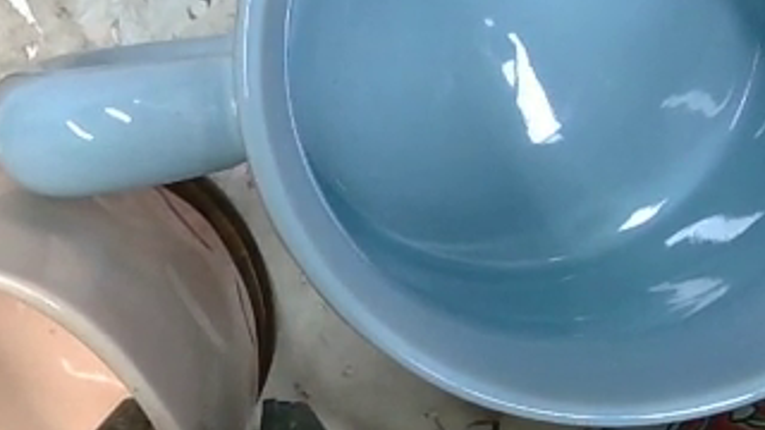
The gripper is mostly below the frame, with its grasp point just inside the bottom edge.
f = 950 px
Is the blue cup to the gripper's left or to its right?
right
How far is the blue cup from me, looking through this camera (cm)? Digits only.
18.2
